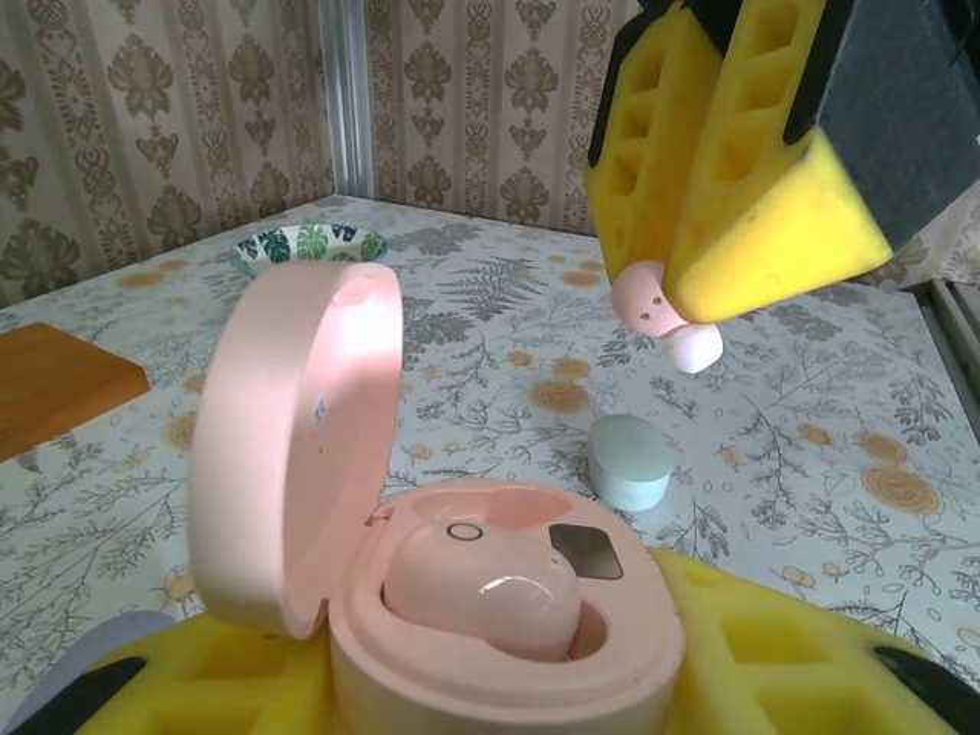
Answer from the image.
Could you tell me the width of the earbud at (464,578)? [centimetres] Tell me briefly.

1.2 cm wide.

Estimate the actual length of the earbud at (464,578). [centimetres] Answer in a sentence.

It measures roughly 2.1 cm.

